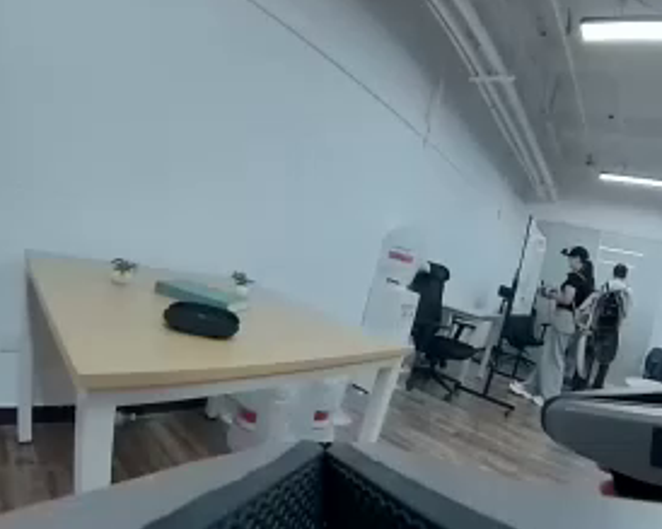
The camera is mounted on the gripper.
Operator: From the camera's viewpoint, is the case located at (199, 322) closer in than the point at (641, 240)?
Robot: Yes
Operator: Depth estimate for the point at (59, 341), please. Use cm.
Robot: 54.7 centimeters
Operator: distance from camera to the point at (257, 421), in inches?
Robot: 62.3 inches
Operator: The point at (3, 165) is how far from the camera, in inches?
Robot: 40.8 inches
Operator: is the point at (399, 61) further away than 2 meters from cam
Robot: Yes
